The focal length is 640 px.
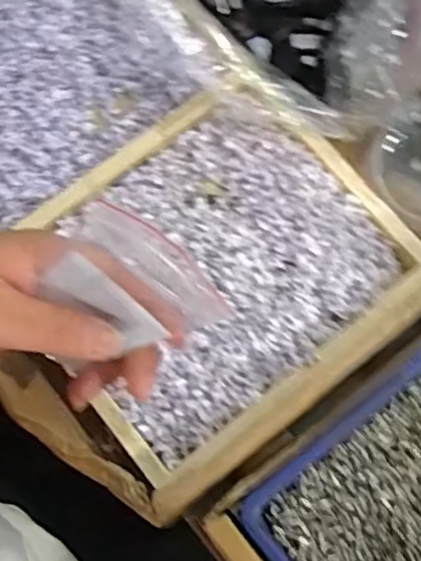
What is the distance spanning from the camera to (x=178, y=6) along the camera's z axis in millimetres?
384

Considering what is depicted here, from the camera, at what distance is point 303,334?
347 mm

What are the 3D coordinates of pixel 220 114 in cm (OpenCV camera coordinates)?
(0.5, -9.9, 38.7)

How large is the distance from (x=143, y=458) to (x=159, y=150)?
0.577 feet

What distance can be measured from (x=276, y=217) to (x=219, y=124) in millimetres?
69

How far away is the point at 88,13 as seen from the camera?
38.6cm

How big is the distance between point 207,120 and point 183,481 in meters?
0.21

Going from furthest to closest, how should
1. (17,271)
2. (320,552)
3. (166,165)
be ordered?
(166,165)
(320,552)
(17,271)

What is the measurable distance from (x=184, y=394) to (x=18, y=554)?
0.15 meters

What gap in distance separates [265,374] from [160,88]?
183mm

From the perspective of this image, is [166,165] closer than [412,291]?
No

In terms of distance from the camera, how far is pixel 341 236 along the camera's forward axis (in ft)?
1.20

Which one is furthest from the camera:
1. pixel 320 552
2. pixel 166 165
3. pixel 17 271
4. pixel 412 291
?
pixel 166 165

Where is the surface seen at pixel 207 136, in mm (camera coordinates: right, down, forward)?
(-2, -86, 385)

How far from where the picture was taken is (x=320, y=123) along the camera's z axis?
359 millimetres

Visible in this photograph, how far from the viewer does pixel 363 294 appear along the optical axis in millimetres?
354

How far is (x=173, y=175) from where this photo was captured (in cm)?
38.2

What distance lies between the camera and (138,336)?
26.6 centimetres

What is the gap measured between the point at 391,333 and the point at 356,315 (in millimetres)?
28

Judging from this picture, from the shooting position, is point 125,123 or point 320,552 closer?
point 320,552

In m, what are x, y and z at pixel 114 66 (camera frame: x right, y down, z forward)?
(-0.059, -0.131, 0.391)

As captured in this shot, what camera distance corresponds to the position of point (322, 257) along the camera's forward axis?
1.175 ft
